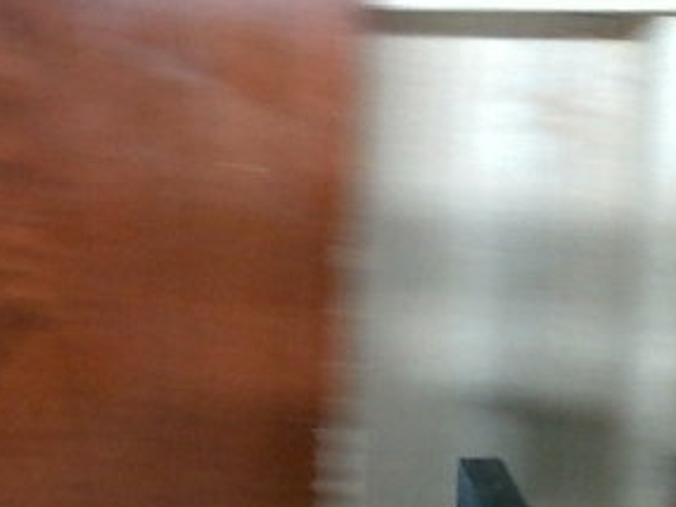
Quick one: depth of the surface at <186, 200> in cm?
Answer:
26.1 cm
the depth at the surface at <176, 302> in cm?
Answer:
26.9 cm
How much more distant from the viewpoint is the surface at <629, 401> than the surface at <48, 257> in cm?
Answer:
6.6 cm
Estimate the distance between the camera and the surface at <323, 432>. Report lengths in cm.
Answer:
27.5 cm
